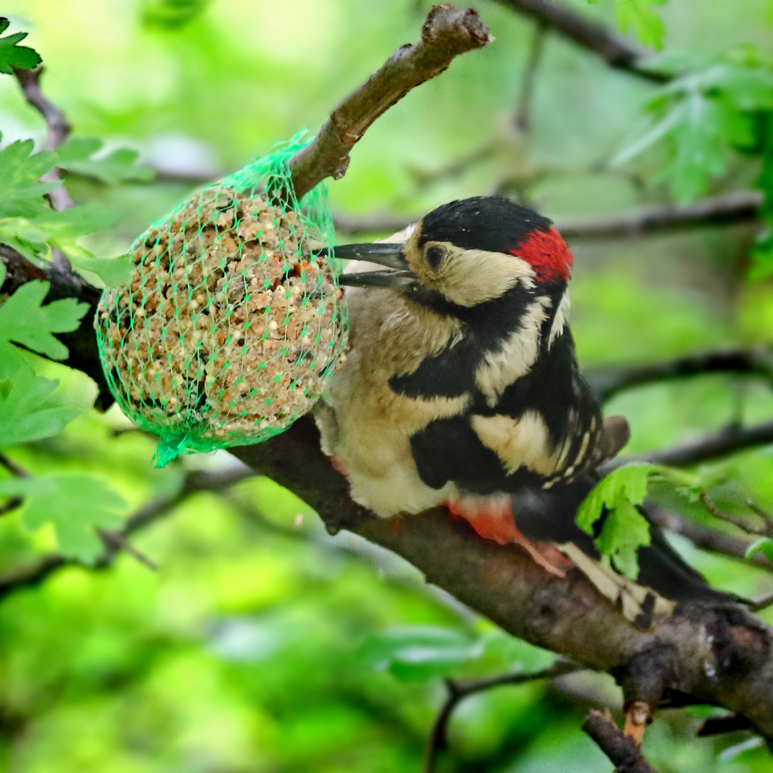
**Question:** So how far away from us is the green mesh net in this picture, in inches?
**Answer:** 15.2 inches from the camera.

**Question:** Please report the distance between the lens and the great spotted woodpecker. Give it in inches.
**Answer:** Depth: 16.3 inches.

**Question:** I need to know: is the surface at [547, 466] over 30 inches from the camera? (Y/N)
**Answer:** N.

